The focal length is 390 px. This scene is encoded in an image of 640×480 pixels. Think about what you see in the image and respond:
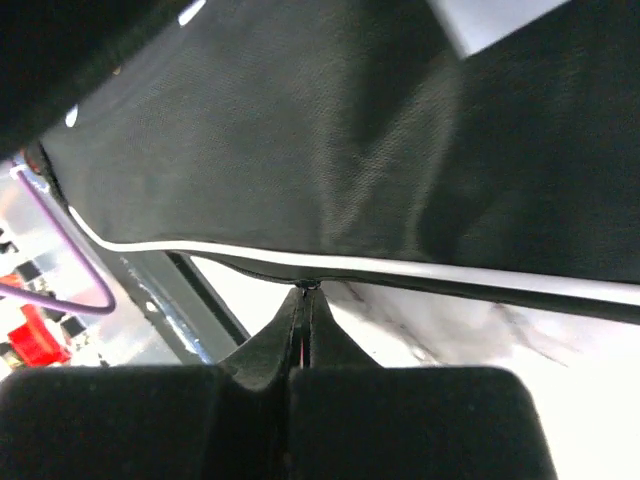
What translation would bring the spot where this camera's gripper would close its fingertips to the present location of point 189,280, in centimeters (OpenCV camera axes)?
(-7.5, 0.4, 8.9)

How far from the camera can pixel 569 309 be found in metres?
0.085

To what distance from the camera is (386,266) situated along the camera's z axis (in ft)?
0.342

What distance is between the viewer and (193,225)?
15.9 centimetres

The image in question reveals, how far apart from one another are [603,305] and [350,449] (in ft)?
0.246

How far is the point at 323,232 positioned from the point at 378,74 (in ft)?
0.152

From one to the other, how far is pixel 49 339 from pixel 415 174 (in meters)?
0.991

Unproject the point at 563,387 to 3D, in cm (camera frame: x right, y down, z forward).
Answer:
(6.4, 3.8, 10.2)

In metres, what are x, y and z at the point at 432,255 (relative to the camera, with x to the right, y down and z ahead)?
(0.027, 0.003, 0.098)

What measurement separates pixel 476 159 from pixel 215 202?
9.4 centimetres

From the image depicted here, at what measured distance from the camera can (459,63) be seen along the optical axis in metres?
0.076

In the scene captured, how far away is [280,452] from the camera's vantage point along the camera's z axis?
0.062 meters

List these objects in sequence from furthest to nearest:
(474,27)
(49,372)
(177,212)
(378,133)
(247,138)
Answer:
(177,212) > (247,138) > (378,133) > (474,27) > (49,372)

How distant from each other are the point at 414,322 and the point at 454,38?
0.084 metres

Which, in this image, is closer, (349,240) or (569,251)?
(569,251)

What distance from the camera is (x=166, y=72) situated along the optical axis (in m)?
0.125

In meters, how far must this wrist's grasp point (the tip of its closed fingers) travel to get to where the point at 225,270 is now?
0.066

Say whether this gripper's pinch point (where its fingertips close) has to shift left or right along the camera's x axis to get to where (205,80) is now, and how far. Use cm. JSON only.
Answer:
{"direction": "left", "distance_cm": 2.9}

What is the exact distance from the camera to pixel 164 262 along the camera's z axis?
24.8 centimetres

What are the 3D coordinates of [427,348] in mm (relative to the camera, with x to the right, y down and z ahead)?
(35, 35, 129)

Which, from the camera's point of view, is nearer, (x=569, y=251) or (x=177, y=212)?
(x=569, y=251)

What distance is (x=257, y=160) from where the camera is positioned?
0.119 meters

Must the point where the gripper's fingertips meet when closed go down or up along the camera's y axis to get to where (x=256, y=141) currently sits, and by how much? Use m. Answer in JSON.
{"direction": "up", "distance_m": 0.049}

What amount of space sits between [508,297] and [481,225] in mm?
19

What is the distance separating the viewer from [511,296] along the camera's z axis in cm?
9.0

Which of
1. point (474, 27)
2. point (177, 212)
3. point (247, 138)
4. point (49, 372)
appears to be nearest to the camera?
point (49, 372)
